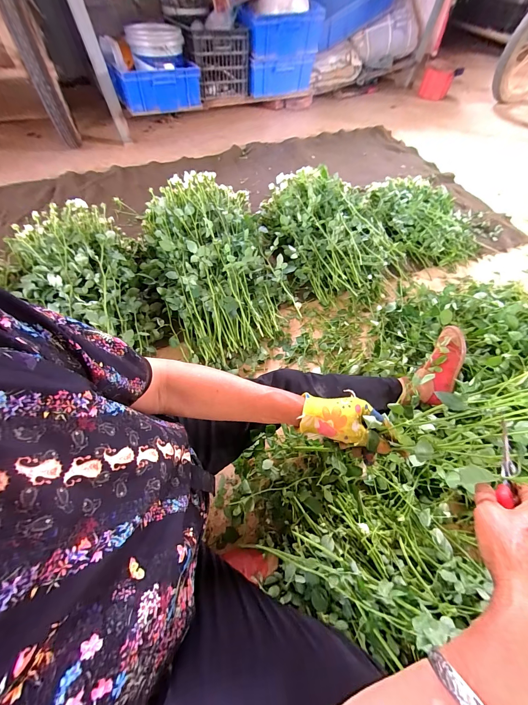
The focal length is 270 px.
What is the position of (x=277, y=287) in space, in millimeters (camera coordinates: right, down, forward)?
(46, -219, 925)

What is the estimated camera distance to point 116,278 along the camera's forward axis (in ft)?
2.670

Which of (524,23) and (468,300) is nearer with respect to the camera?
(468,300)

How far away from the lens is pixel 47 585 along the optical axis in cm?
15.4

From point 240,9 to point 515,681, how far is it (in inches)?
85.57

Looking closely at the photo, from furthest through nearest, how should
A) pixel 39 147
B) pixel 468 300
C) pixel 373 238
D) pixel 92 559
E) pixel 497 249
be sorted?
pixel 39 147
pixel 497 249
pixel 373 238
pixel 468 300
pixel 92 559

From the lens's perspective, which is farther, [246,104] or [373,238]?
[246,104]

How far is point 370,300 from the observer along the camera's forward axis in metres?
0.958

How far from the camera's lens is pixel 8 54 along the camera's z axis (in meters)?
1.128

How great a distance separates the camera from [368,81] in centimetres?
188.8

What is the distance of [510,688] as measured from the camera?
0.182 m

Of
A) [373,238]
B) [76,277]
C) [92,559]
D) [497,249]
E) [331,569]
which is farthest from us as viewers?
[497,249]

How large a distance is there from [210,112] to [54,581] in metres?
2.108

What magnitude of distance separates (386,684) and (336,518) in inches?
16.28

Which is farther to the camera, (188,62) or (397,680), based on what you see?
(188,62)

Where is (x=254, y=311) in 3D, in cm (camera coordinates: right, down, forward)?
(-3.0, -12.6, 84.4)

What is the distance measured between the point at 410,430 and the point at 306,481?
381mm

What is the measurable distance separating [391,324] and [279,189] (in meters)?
0.718

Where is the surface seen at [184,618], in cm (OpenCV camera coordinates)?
(-7.6, 25.3, 25.9)

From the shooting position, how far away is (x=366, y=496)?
0.632m

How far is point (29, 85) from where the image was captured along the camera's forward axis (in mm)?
1315

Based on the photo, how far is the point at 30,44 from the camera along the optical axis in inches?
39.21

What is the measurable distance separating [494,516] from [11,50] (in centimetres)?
207.9
